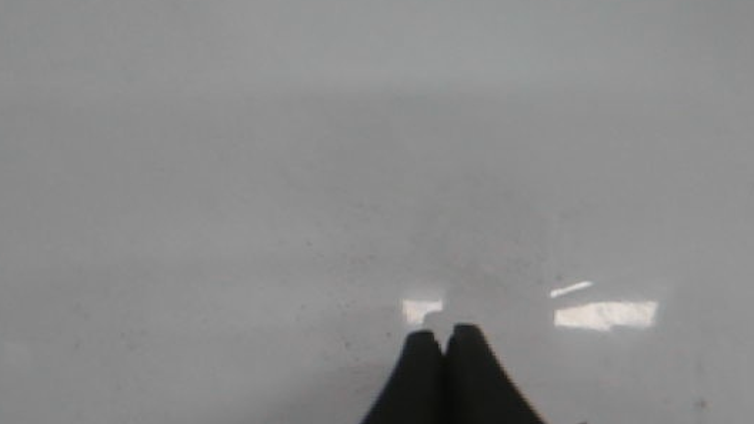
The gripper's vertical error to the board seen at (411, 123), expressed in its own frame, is 0.033 m up.
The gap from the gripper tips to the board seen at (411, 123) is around 0.055 m.
